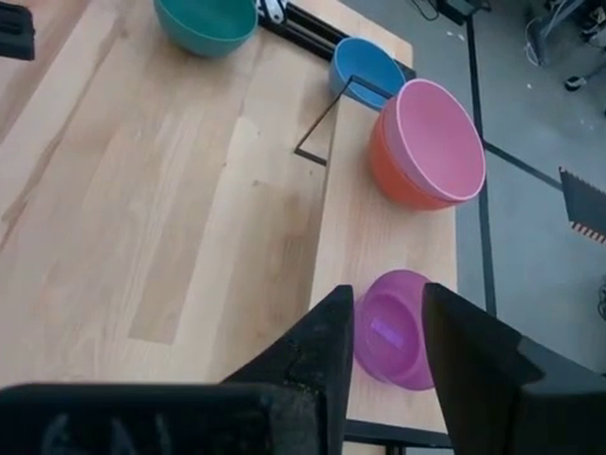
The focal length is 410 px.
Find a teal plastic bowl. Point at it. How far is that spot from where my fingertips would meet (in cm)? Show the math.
Where the fingertips would meet: at (385, 299), depth ≈ 10.9 cm
Teal plastic bowl: at (206, 18), depth ≈ 64.9 cm
Ahead = object depth − fingertip depth = 64.9 − 10.9 = 54.0 cm
Right of the fingertips ≈ -23.5 cm
Down from the fingertips ≈ -35.8 cm
Distance = √(ahead² + right² + down²) = √(54.0² + (-23.5)² + (-35.8)²) = 68.9 cm
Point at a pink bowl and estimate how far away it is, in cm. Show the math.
Pixel: (388, 340)
Edge pixels: (389, 272), (393, 383)
Span in pixels = √((393 − 389)² + (383 − 272)²) = 111 px
Real span ≈ 11.0 cm
Depth = focal length × real span / span in pixels = 410 × 11.0 / 111 = 40.6 cm
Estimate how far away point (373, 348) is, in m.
0.419
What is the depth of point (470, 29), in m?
2.925
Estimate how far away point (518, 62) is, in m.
3.093
